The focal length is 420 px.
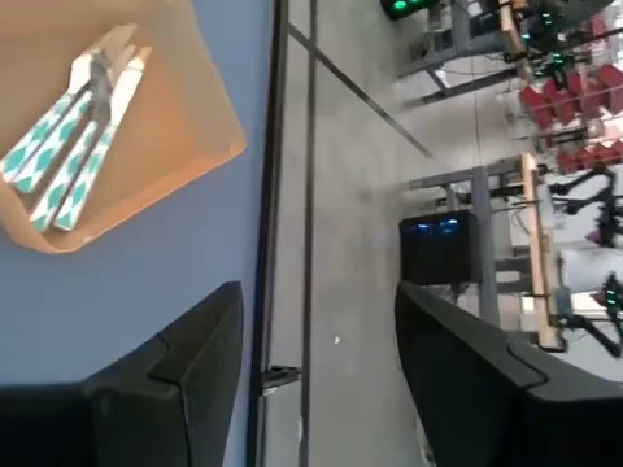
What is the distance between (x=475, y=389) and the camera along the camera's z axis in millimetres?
76

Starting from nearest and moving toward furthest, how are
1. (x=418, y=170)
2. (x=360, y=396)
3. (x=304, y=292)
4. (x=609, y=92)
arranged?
(x=304, y=292)
(x=360, y=396)
(x=418, y=170)
(x=609, y=92)

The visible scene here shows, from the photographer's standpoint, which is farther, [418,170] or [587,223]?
[418,170]

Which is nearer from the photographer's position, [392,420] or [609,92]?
[392,420]

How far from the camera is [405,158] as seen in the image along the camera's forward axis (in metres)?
3.231

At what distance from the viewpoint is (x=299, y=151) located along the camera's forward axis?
2.095 metres

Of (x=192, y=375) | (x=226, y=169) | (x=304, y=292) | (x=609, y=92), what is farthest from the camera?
(x=609, y=92)

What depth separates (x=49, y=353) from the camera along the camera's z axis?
34.3 cm

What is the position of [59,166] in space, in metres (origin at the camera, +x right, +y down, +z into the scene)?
(-0.221, -0.059, 0.356)

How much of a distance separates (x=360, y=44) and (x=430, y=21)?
1009 mm

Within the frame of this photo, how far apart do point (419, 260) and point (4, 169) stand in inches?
104.24

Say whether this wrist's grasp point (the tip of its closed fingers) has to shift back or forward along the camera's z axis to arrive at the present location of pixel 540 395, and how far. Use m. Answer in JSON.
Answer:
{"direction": "back", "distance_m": 0.049}

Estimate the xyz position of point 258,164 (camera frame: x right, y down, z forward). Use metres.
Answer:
(-0.075, -0.098, 0.594)

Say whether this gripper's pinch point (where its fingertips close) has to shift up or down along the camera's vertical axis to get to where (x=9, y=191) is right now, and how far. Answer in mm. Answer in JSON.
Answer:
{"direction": "up", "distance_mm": 47}

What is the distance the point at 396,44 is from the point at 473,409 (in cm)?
368.9

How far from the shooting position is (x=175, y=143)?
0.473 m

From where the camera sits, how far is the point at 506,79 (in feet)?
11.300

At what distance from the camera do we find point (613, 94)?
13.039ft

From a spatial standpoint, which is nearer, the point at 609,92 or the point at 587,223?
the point at 587,223

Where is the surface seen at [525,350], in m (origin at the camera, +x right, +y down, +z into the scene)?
(0.034, 0.019, 0.071)

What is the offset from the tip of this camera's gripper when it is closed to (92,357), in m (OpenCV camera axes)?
(-0.202, 0.095, 0.262)

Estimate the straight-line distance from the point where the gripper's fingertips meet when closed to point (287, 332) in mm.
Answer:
1810

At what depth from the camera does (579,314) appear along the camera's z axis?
8.809 feet

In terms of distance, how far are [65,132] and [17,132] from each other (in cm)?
3.8

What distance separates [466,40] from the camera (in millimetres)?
3122

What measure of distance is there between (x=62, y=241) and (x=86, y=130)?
0.113 metres

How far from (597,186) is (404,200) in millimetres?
1269
